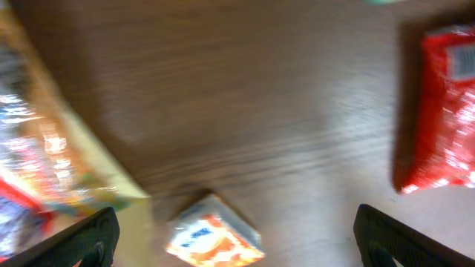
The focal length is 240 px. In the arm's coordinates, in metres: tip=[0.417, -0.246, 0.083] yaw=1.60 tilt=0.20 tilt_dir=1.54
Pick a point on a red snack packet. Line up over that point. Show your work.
Red snack packet: at (444, 160)
Where the gripper would land: (213, 125)
Gap right in the picture ≈ 0.188 m
Gap up in the picture ≈ -0.035 m
Picture right, in the arm's axes = (cos(yaw), sin(yaw)) = (cos(1.60), sin(1.60)) = (-0.029, 1.000)
Picture up, in the arm's axes = (-sin(yaw), cos(yaw)) = (-1.000, -0.029)
Move = gap right * picture right + gap up * picture up = 0.188 * (-0.029, 1.000) + (-0.035) * (-1.000, -0.029) = (0.030, 0.189) m
Goal = tip + move = (0.417, -0.246) + (0.030, 0.189) = (0.447, -0.057) m
Length of the move = sqrt(0.030^2 + 0.189^2) = 0.191 m
Lined up before the move (within 0.02 m)? 0.191 >= 0.02, so no
